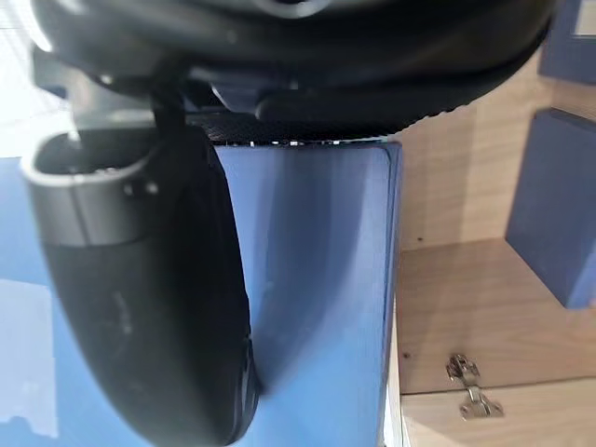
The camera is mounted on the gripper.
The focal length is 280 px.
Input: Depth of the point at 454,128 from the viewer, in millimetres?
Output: 546 millimetres
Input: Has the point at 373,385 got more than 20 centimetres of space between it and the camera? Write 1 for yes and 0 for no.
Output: 0
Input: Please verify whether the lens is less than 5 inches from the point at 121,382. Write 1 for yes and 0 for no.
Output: 1
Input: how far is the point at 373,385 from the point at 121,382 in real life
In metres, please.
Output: 0.070 metres
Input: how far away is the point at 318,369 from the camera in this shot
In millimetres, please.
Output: 90 millimetres
